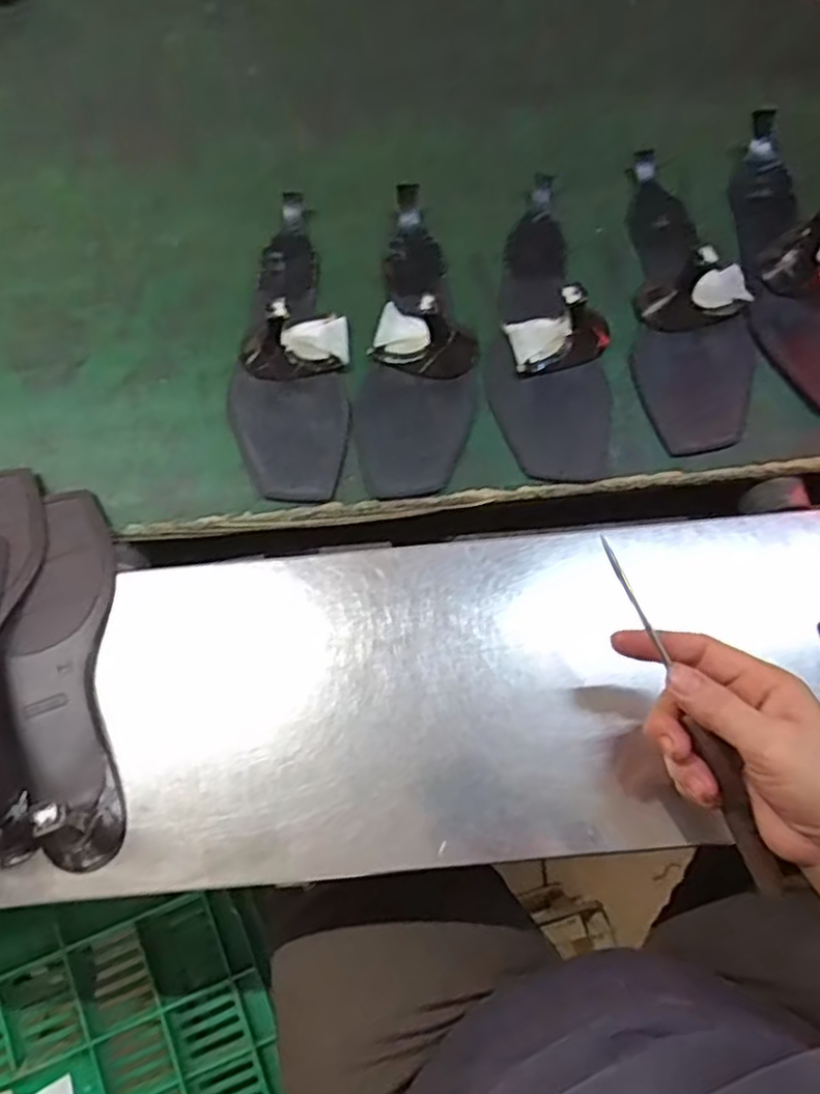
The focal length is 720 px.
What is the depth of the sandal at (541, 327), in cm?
50.6
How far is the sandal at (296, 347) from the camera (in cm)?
50.8
